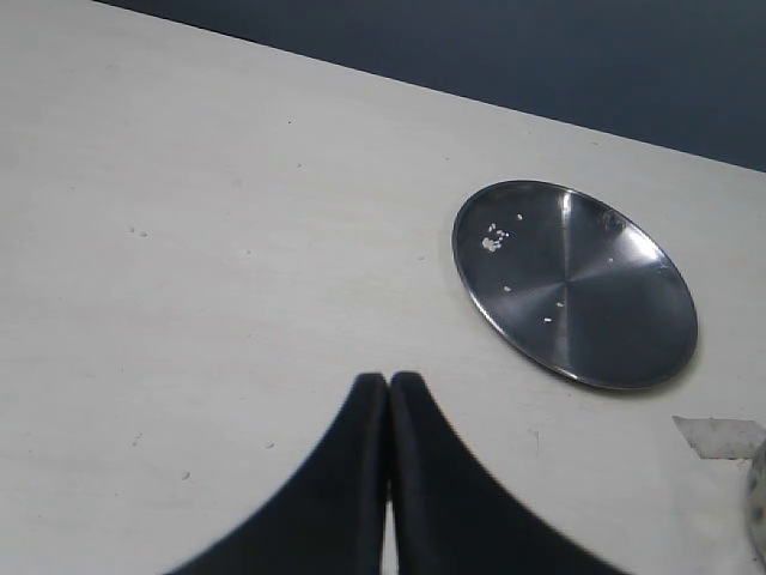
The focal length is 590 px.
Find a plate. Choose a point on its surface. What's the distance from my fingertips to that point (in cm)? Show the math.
Where the fingertips would meet: pixel (388, 417), depth ≈ 12.0 cm
Plate: pixel (575, 284), depth ≈ 45.7 cm
Ahead = object depth - fingertip depth = 45.7 - 12.0 = 33.7 cm
Right of the fingertips ≈ 14.9 cm
Down from the fingertips ≈ -1.4 cm
Distance = sqrt(ahead^2 + right^2 + down^2) = sqrt(33.7^2 + 14.9^2 + (-1.4)^2) = 36.9 cm
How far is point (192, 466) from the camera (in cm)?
30.1
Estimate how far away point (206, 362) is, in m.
0.339
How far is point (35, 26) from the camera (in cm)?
48.5
